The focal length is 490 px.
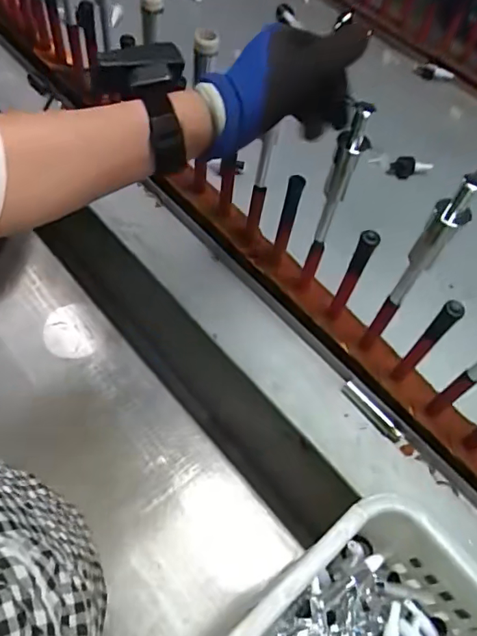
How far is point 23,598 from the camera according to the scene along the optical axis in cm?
28.0

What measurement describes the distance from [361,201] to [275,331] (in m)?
0.378

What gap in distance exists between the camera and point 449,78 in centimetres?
103.2

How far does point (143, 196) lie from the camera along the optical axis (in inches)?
27.58

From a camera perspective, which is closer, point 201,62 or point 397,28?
point 201,62

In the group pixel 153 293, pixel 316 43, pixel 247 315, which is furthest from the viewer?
pixel 153 293

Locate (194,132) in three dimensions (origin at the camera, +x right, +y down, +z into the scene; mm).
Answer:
(-35, -149, 397)

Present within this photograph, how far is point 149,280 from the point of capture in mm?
674

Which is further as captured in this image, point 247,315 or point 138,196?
point 138,196

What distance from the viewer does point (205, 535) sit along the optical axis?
2.100 feet

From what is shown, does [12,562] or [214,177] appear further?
[214,177]

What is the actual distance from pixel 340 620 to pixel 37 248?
71.0 centimetres

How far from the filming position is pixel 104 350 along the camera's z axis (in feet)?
2.497

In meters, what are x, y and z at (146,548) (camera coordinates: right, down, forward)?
(-0.116, 0.291, 0.626)

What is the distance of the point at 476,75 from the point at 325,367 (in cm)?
81.9

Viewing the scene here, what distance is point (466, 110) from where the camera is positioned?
3.202ft

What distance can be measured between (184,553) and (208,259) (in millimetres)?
378

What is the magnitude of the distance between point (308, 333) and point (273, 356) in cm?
5.1

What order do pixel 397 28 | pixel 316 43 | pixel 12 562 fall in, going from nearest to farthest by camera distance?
1. pixel 12 562
2. pixel 316 43
3. pixel 397 28

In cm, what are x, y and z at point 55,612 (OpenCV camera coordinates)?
(-11.0, 17.8, 29.9)

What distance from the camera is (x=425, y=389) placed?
1.836 ft

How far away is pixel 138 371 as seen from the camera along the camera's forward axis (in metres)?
0.745

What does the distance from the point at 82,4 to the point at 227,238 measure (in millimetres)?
388
